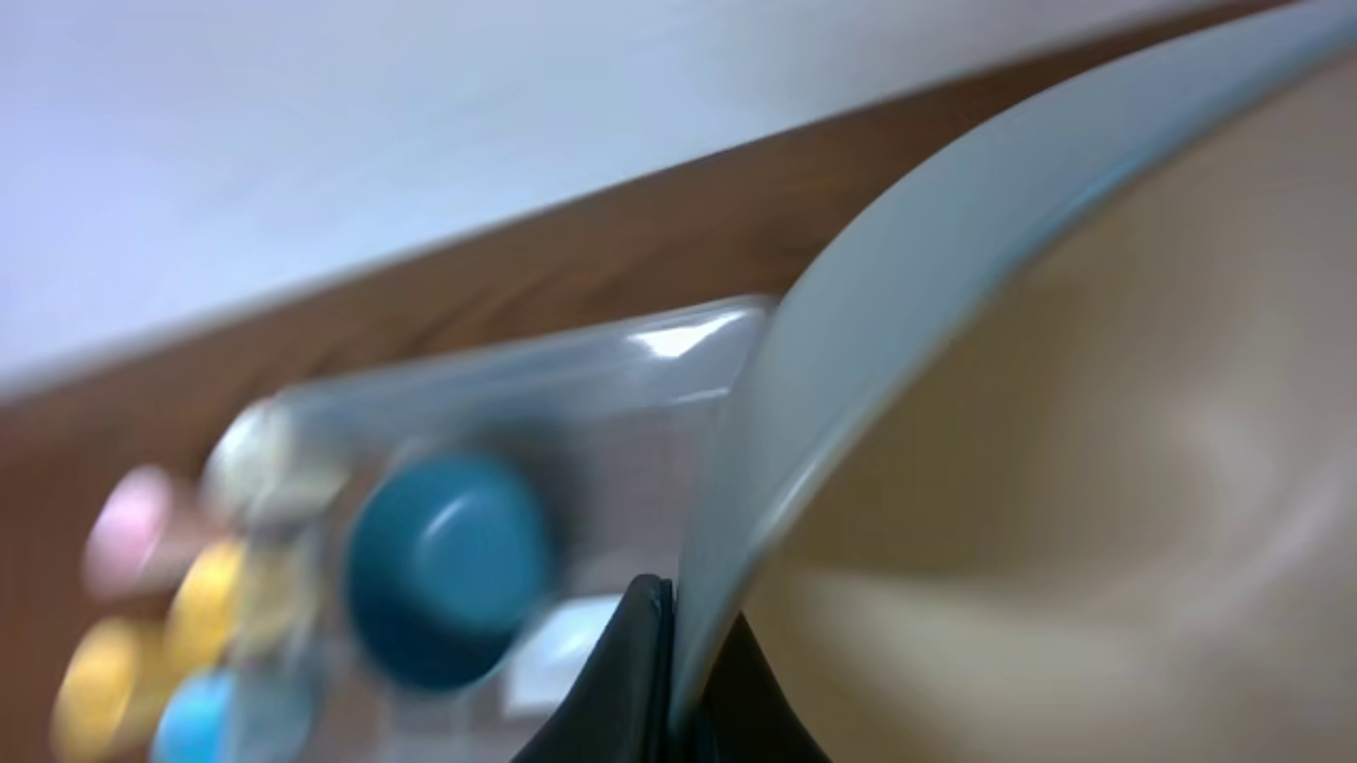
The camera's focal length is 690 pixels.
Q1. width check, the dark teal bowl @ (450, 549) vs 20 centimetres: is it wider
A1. no

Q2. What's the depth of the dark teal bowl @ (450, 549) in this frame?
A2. Approximately 538 millimetres.

